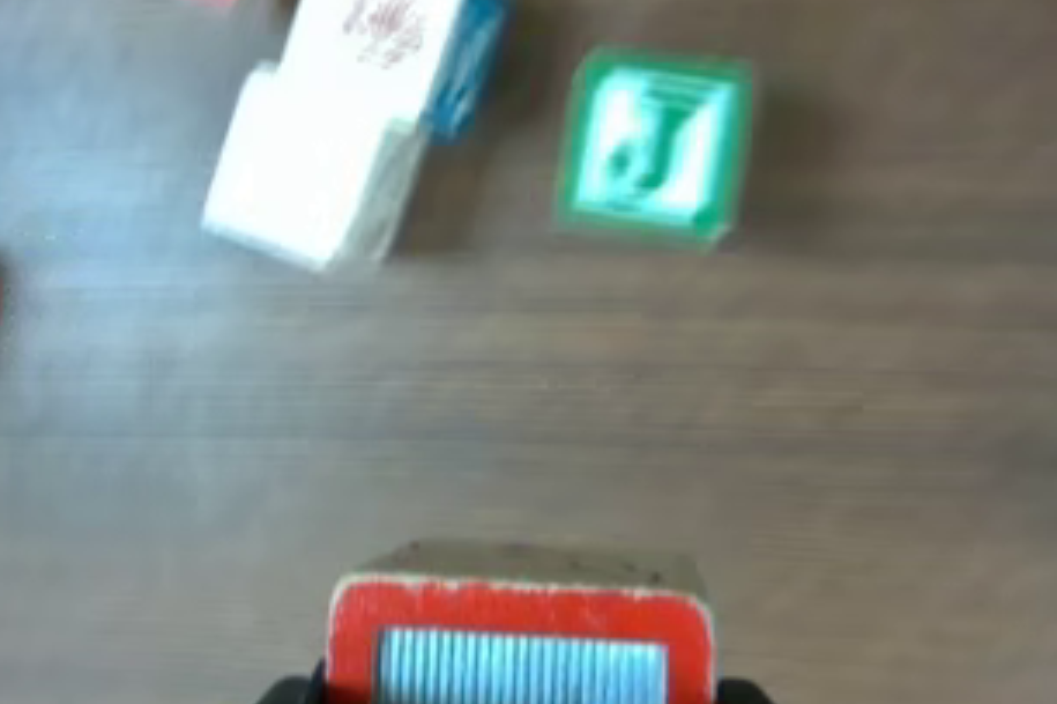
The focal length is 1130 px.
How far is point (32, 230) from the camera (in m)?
0.265
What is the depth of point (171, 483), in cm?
26.1
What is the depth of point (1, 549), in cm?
27.2
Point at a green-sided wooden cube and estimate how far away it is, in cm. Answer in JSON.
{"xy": [656, 105], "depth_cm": 20.2}
